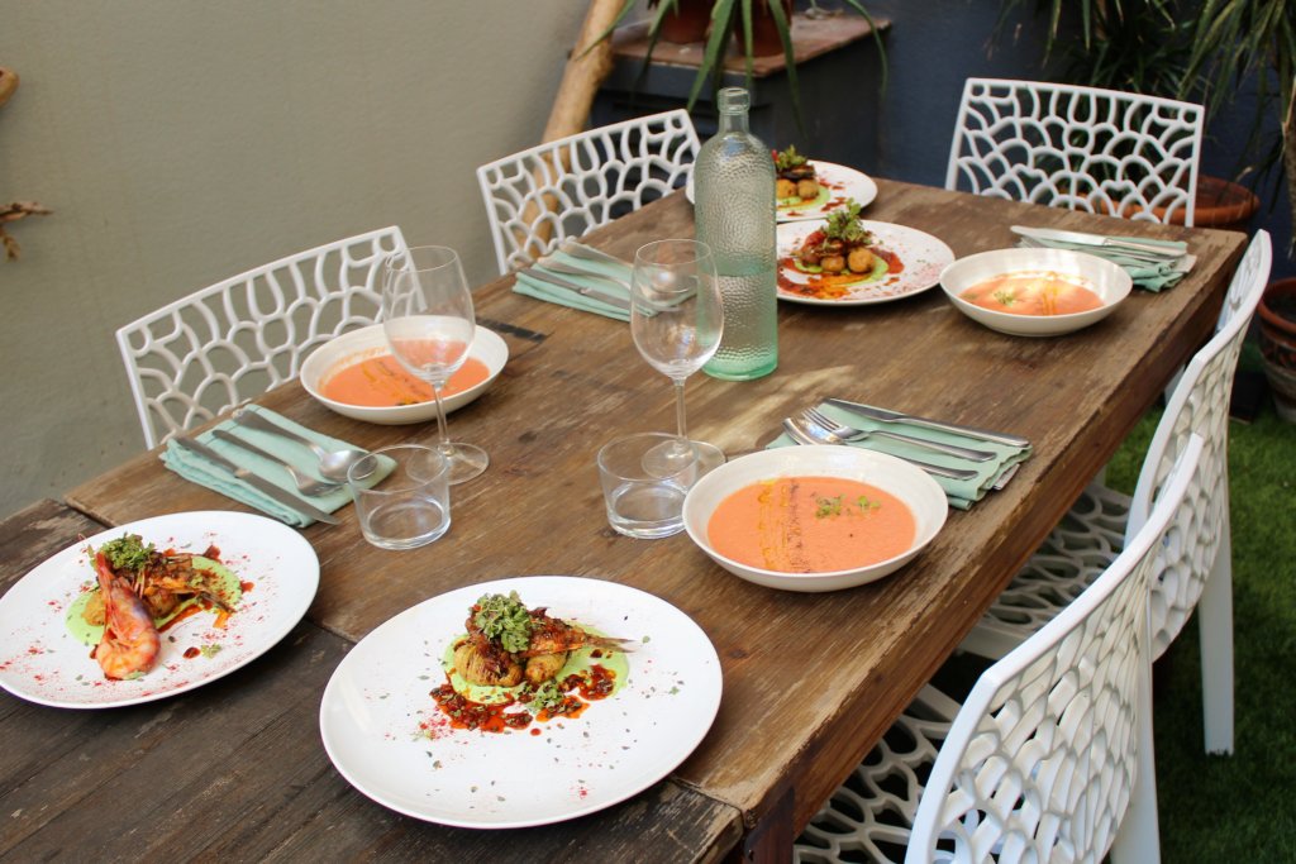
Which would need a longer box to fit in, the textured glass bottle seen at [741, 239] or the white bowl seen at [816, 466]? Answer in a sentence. The textured glass bottle wins.
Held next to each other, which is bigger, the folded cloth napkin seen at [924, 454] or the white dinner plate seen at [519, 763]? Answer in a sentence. The white dinner plate is bigger.
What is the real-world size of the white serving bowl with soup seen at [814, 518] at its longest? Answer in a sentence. It's about 0.22 m long.
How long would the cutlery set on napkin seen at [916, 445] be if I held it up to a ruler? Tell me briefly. Approximately 0.21 m.
